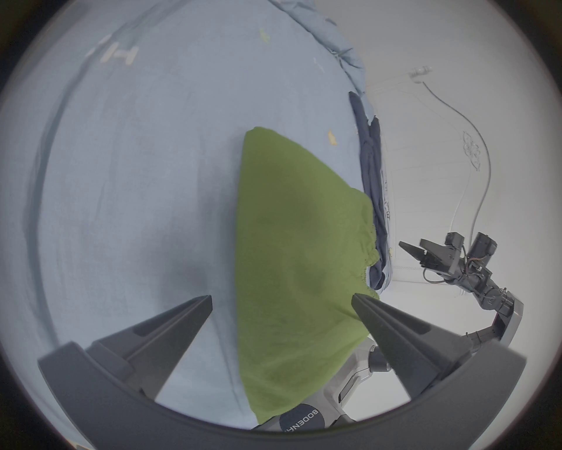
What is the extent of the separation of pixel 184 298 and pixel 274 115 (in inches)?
7.75

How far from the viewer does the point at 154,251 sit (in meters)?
0.074

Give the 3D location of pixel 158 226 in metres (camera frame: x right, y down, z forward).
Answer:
(-0.075, 0.001, 0.077)

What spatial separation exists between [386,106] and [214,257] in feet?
4.154

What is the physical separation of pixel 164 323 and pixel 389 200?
95.7 centimetres

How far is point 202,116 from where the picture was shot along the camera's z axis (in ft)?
0.312

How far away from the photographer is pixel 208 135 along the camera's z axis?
100mm

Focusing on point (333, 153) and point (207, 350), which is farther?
point (333, 153)

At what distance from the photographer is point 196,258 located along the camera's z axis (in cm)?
9.4

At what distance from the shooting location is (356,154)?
36.8 cm

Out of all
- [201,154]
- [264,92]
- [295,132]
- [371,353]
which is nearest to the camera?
[201,154]

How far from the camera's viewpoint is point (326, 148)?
23.6 centimetres

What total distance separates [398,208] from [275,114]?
0.835m

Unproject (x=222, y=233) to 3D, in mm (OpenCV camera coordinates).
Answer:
(-44, 6, 108)

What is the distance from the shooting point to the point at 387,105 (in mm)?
710

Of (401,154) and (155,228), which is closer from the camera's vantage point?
(155,228)

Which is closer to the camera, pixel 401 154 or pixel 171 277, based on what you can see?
pixel 171 277

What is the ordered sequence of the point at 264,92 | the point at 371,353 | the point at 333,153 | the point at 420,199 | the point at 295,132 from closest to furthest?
the point at 264,92 < the point at 295,132 < the point at 333,153 < the point at 371,353 < the point at 420,199

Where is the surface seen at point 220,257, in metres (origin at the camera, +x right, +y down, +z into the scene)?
(-0.045, 0.024, 0.106)

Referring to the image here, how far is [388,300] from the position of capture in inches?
25.58

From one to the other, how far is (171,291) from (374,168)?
653 millimetres

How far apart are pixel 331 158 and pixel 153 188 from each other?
0.843ft

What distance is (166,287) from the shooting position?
0.078 meters
